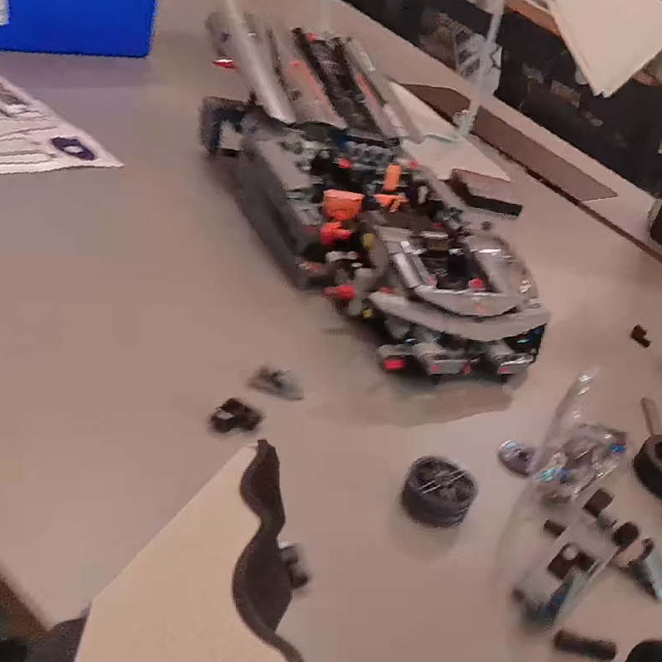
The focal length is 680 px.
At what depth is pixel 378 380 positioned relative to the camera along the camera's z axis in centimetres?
35.7

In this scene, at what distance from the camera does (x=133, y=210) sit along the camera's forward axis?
442mm

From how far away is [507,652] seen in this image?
8.92 inches

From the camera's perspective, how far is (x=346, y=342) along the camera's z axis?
1.247 feet

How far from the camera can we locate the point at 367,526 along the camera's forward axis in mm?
270

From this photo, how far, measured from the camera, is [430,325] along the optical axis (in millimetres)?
351

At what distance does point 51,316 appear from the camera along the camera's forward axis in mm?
345

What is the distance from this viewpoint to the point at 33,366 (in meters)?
0.314

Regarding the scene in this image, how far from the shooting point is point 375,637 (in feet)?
0.740
